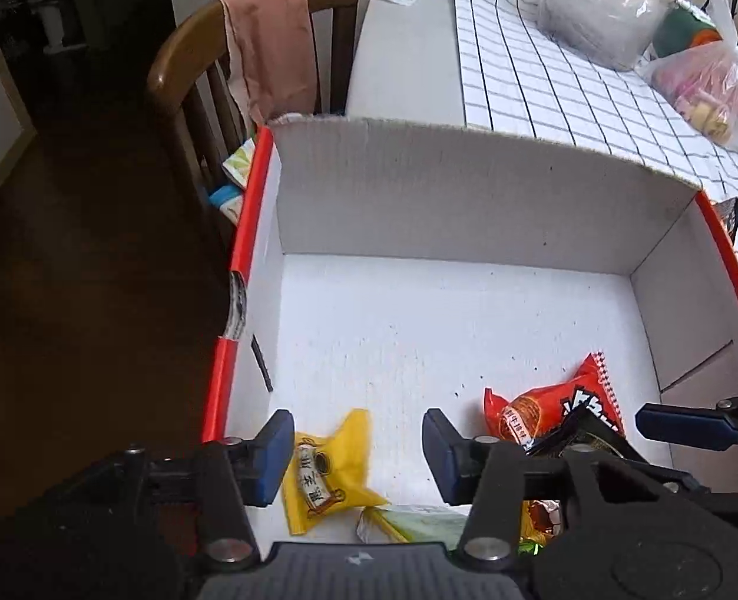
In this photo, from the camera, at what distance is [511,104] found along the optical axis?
0.428 metres

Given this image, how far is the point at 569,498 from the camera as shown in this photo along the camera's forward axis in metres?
0.072

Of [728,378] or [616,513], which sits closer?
[616,513]

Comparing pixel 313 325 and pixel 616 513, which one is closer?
pixel 616 513

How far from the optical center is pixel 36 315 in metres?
1.029

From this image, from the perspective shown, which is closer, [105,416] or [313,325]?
[313,325]

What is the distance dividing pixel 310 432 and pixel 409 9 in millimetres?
603

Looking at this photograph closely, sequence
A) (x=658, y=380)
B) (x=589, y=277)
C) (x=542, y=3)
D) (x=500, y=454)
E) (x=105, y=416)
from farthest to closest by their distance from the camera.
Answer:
(x=105, y=416) → (x=542, y=3) → (x=589, y=277) → (x=658, y=380) → (x=500, y=454)

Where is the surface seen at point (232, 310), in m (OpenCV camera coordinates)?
(-0.052, 0.004, 0.161)

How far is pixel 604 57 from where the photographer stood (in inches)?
20.81

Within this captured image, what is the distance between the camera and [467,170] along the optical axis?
23.8 cm

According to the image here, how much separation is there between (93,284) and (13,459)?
0.557 metres

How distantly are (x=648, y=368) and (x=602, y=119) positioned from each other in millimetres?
327

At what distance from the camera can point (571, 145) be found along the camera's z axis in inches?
8.69

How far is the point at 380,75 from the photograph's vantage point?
17.15 inches

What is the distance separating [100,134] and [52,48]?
56.97 inches

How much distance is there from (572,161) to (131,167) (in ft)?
5.031

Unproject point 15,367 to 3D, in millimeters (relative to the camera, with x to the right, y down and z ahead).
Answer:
(-1001, 182, 939)

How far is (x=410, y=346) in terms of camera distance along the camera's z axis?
0.271 meters

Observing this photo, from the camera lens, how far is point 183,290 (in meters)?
1.118

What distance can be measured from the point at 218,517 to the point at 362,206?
217 mm

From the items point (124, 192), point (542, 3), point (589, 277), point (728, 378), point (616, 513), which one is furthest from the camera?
point (124, 192)

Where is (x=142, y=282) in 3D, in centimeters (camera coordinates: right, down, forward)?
(-63.1, -5.3, 111.9)
